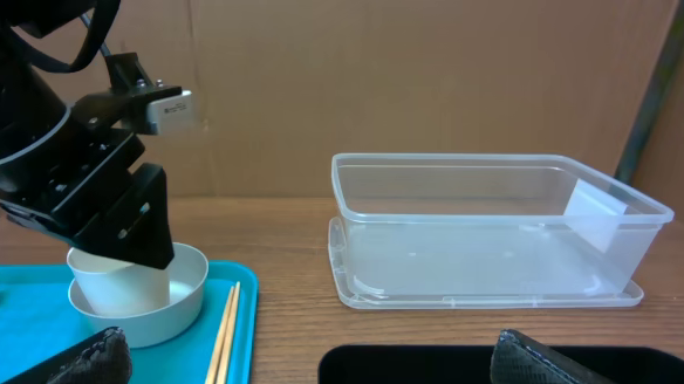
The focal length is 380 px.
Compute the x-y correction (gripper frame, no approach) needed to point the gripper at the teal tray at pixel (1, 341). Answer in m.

0.279 meters left; 0.178 meters down

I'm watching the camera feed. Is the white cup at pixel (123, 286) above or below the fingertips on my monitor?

Above

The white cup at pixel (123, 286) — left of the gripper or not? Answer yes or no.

Yes

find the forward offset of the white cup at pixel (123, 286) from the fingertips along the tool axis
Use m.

0.175 meters

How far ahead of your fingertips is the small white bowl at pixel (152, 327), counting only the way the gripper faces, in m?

0.178 meters

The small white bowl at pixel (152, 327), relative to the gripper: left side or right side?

Left

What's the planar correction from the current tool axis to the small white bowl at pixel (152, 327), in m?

0.134 meters left; 0.154 meters down

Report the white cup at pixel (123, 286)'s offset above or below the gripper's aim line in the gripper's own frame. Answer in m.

0.110 meters down

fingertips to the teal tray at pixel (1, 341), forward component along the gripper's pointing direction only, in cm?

18.5 centimeters

